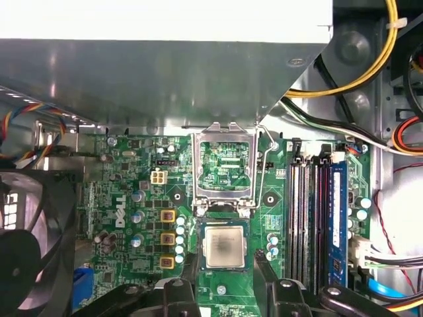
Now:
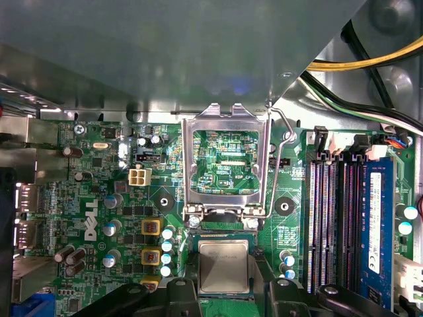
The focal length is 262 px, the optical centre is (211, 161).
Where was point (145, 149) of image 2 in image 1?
[163, 156]
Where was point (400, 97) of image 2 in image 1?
[361, 114]
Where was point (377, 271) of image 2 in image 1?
[338, 246]
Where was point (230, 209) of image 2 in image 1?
[228, 201]
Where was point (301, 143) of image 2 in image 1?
[283, 150]
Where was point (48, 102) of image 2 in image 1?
[87, 120]
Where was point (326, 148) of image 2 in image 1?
[300, 154]
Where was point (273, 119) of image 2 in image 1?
[261, 132]
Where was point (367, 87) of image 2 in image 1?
[335, 106]
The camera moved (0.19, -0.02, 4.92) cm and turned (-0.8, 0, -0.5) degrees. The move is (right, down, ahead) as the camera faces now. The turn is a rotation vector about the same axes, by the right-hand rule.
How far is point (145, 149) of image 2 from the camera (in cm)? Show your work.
Match in image 1: (163, 156)
Lens distortion: small
With the camera's turn undone = (163, 156) rotated by (0.8, 0, 0.5) degrees = (163, 152)
Disparity in x = 163 - 145 = 18 px
Pixels from centre = 163 - 211 = -48 px
Depth = (focal length * move right - pixels from centre * move ahead) / disparity = (262 * 0.19 - (-48) * 4.92) / 18 = (49.78 - (-236.16)) / 18 = 285.94 / 18 = 15.9 cm
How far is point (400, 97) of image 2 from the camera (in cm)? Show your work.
Match in image 1: (361, 114)
Lens distortion: small
With the camera's turn undone = (361, 114) rotated by (0.8, 0, 0.5) degrees = (362, 112)
Disparity in x = 362 - 400 = -38 px
Pixels from centre = 362 - 211 = 151 px
Depth = (focal length * move right - pixels from centre * move ahead) / disparity = (262 * 0.19 - 151 * 4.92) / (-38) = (49.78 - 742.92) / (-38) = -693.14 / (-38) = 18.2 cm
